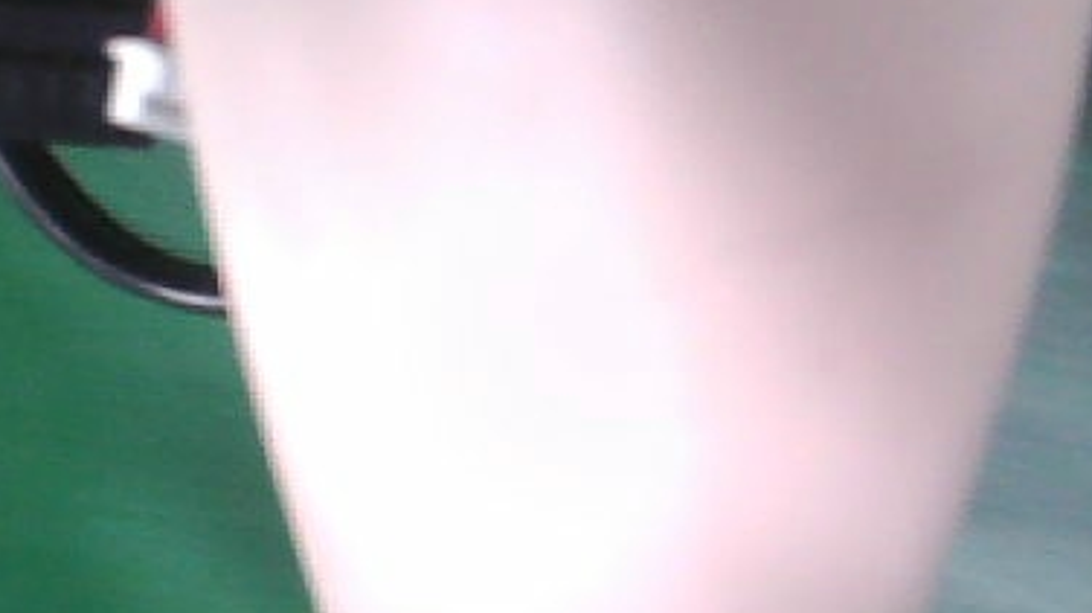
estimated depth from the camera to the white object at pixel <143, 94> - 15 cm
